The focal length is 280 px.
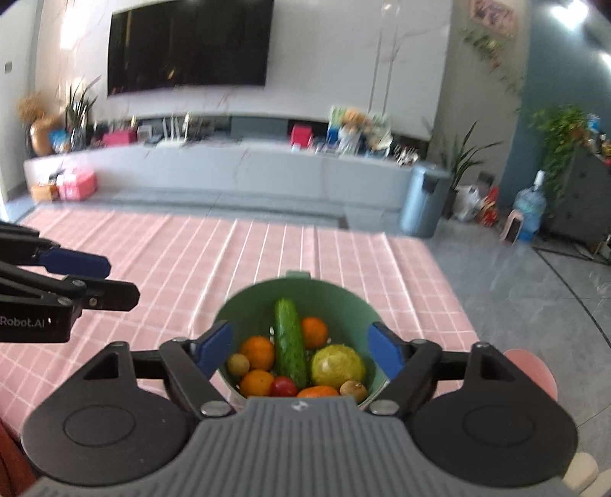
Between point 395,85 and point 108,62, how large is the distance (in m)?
2.017

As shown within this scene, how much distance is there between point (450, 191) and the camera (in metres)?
1.720

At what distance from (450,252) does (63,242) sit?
5.512ft

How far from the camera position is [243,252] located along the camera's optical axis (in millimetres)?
535

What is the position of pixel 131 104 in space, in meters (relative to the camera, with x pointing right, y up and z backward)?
(-1.257, 1.125, -1.604)

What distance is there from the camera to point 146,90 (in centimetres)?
147.7

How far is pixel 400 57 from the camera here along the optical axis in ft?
4.732

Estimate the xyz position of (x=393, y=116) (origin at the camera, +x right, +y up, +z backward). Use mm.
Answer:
(609, 949, -1685)

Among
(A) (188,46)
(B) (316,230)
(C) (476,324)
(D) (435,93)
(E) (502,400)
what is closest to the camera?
(E) (502,400)

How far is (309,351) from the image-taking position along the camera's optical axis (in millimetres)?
345

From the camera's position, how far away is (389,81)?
5.067 feet

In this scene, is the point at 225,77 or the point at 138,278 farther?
the point at 225,77

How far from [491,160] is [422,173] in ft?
3.338

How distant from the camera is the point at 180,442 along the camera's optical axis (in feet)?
0.149

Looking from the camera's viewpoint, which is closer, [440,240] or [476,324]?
[476,324]

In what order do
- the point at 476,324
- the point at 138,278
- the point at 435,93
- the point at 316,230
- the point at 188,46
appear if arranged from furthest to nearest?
the point at 435,93
the point at 188,46
the point at 476,324
the point at 316,230
the point at 138,278

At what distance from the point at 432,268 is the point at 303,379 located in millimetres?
400

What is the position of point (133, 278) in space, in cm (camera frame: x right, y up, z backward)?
(-29.4, -3.6, -43.3)

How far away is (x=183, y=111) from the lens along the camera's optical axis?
167.2 centimetres

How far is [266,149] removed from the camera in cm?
161.4

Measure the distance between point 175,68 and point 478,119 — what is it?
213.8cm

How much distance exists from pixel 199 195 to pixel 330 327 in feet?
5.171

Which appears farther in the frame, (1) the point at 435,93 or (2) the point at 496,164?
(2) the point at 496,164
